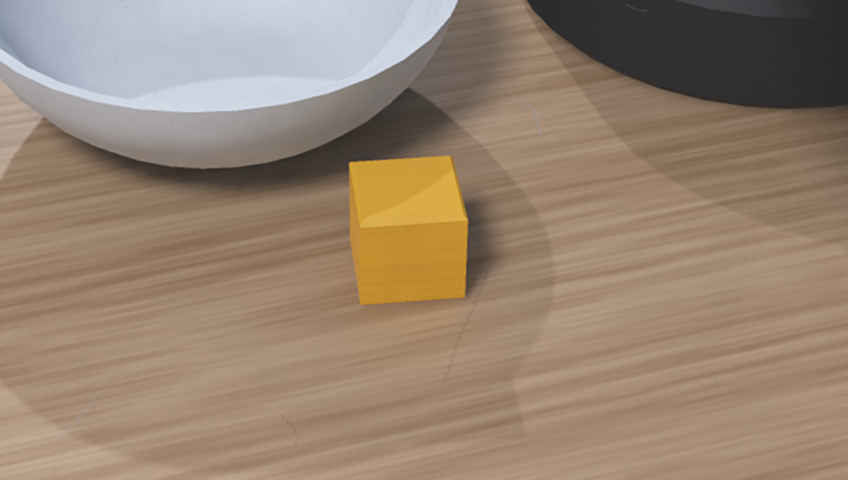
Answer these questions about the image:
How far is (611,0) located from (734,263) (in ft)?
0.286

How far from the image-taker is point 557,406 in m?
0.424

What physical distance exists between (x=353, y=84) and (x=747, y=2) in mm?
111

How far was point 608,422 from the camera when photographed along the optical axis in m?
0.420

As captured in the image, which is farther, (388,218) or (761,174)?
(761,174)

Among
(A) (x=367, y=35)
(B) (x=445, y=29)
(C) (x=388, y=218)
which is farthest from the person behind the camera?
(A) (x=367, y=35)

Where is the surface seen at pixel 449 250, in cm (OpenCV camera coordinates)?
(0.6, 0.2, 44.1)

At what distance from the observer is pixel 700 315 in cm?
44.8

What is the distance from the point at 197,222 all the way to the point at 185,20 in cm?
8.6

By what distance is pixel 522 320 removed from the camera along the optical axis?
17.55 inches

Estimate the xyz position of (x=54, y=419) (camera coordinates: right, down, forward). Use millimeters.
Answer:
(-80, 39, 418)

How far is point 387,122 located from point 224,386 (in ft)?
0.352

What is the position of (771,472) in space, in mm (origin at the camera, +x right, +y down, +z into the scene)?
(74, 50, 409)

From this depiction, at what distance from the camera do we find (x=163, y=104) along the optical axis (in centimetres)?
44.2

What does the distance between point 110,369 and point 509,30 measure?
170 mm

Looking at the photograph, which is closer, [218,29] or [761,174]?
[761,174]

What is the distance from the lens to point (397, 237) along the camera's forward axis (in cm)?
43.6

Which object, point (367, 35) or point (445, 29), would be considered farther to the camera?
point (367, 35)

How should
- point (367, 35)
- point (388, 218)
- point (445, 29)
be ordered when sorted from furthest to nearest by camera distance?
1. point (367, 35)
2. point (445, 29)
3. point (388, 218)

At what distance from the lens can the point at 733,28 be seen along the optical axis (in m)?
0.496

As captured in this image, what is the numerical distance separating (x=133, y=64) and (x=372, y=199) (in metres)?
0.109

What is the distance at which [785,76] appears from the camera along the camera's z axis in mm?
503

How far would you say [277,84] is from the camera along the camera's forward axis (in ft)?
1.679
